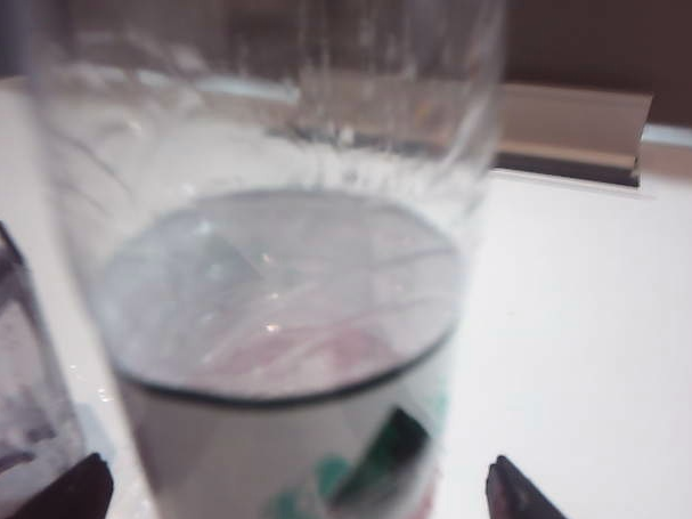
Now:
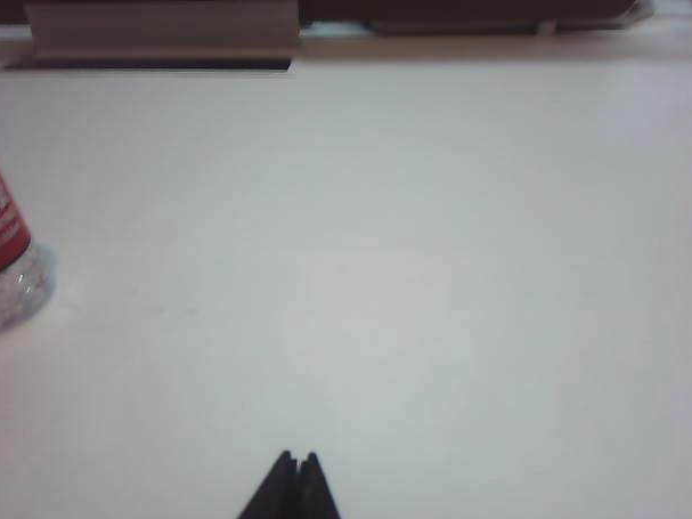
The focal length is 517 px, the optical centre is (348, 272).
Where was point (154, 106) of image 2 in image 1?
[469, 212]
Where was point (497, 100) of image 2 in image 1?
out of view
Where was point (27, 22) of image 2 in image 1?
[302, 81]
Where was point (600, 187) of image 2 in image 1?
out of view
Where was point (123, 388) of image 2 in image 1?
out of view
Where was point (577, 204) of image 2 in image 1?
out of view
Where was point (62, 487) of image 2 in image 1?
out of view
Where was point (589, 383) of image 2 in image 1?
out of view
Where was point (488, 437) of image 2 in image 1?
out of view
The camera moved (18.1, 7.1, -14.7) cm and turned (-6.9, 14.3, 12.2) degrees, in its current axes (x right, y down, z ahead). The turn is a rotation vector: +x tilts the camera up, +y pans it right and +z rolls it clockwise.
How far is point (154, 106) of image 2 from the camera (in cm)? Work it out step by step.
In image 1: (469, 212)
Lens distortion: small
With the camera's turn undone = (469, 212) rotated by (6.9, -14.3, -12.2) degrees = (318, 139)
Shift in x = 318 − 154 = 164 px
Pixels from centre = 318 − 348 = -30 px
Depth = (focal length × move right − pixels from centre × move ahead) / shift = (517 × 18.1 − (-30) × (-14.7)) / 164 = (9357.7 − 441) / 164 = 8916.7 / 164 = 54.4 cm
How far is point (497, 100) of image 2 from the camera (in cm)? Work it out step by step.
In image 1: out of view, so can't triangulate
Depth ≈ 54.0 cm
